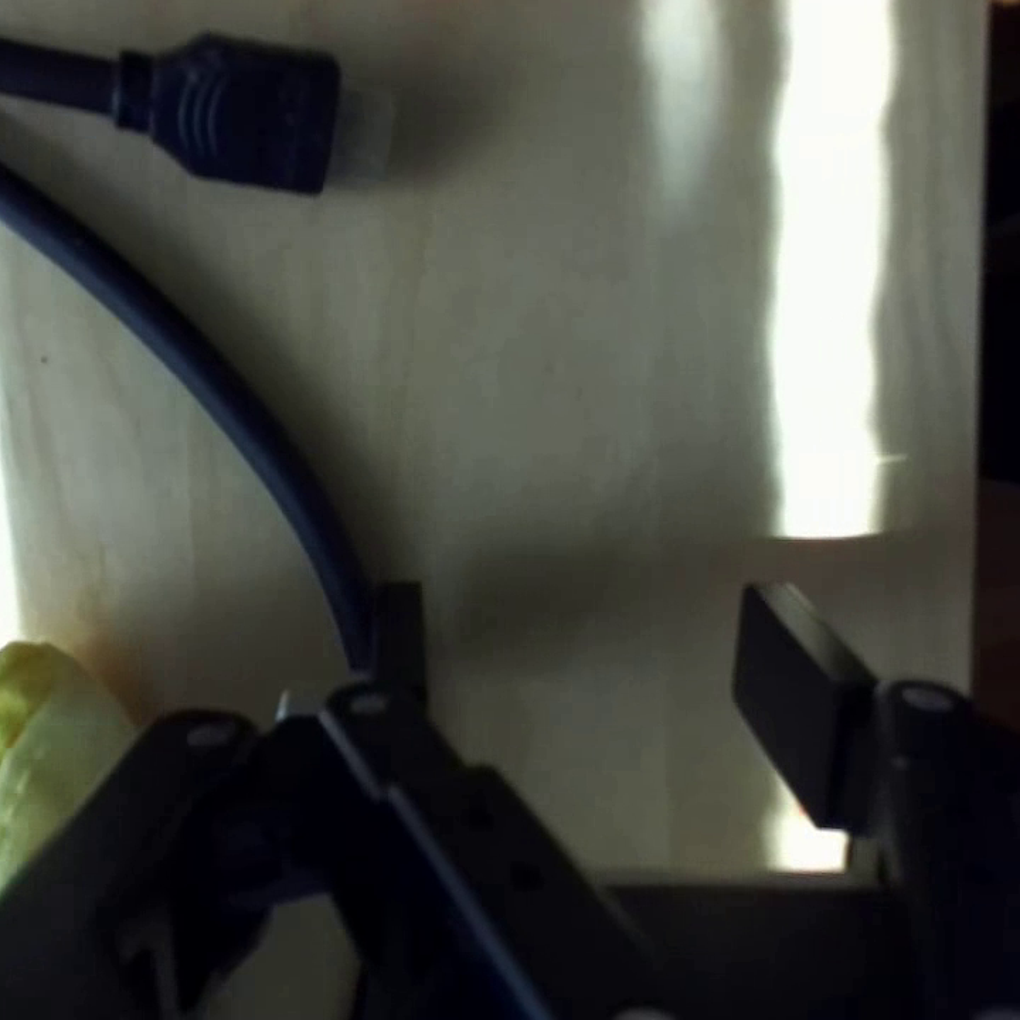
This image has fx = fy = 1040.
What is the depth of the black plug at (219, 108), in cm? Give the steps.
Actual size ≈ 4.2 cm
Opposite edges: (115, 91), (386, 135)
Size in pixels = √((386 - 115)² + (135 - 91)²) = 275 px
Depth = focal length · actual size / size in pixels = 1040 · 4.2 / 275 = 15.9 cm
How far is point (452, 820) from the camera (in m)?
0.095
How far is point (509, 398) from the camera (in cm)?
17.5
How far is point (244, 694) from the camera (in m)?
0.175
